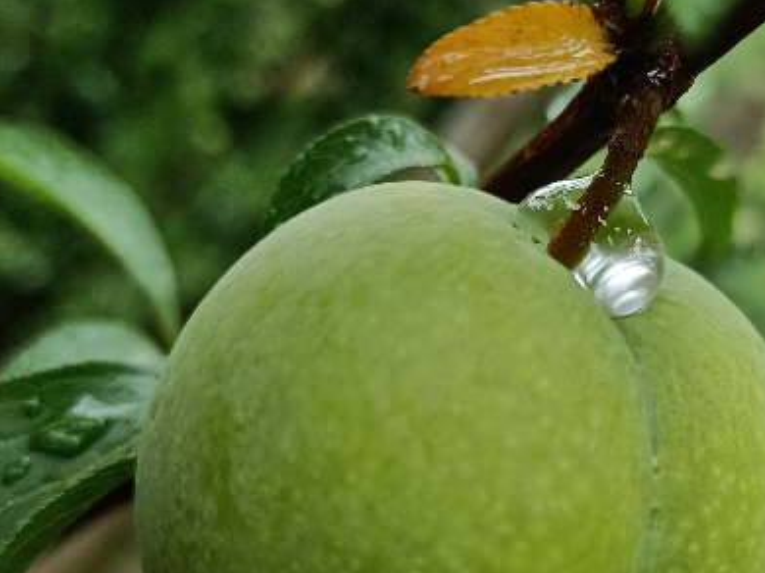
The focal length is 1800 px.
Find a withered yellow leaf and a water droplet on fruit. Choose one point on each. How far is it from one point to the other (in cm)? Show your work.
Withered yellow leaf: pixel (514, 52), depth: about 11.3 cm
Water droplet on fruit: pixel (611, 248), depth: about 11.5 cm
Offset across the image: about 1.4 cm
Depth offset = 11.5 - 11.3 = 0.2 cm
Distance = sqrt(offset across the image^2 + depth offset^2) = sqrt(1.4^2 + 0.2^2) = 1.4 cm
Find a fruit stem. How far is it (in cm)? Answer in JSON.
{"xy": [611, 171], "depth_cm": 11.0}
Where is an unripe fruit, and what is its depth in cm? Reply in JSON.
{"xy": [456, 497], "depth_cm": 10.2}
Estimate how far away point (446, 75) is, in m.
0.12
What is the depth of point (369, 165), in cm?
12.9
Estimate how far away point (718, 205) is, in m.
0.15
